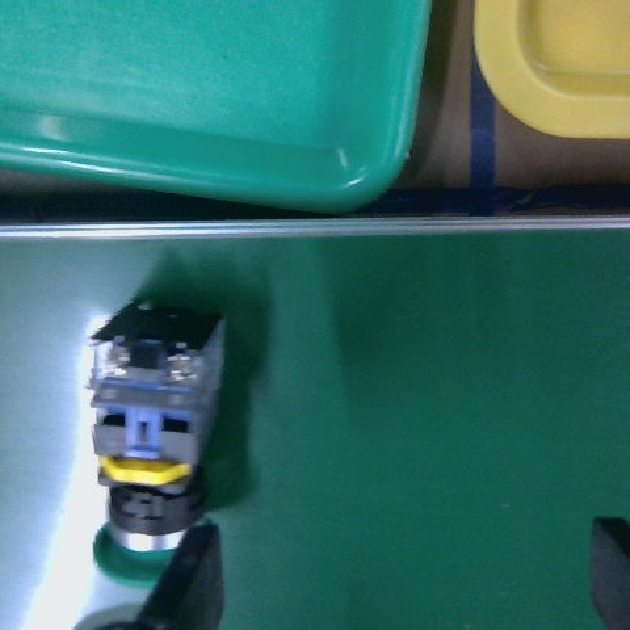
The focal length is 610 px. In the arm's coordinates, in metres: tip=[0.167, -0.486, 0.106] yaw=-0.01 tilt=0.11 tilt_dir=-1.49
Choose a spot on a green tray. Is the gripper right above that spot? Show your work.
Green tray: pixel (256, 101)
Spot straight below the gripper: (391, 463)
Gap right in the image ≈ -0.045 m
Gap up in the image ≈ 0.122 m
Image right, in the arm's axes = (cos(yaw), sin(yaw)) = (cos(-0.01), sin(-0.01)) = (1.000, -0.010)
Image up, in the arm's axes = (-sin(yaw), cos(yaw)) = (0.010, 1.000)
Move = gap right × image right + gap up × image up = -0.045 × (1.000, -0.010) + 0.122 × (0.010, 1.000) = (-0.044, 0.122) m
Target = tip + move = (0.167, -0.486) + (-0.044, 0.122) = (0.123, -0.364) m
Length of the move = √((-0.044)² + 0.122²) = 0.130 m
Lined up (within 0.02 m)? 0.130 ≥ 0.02, so no
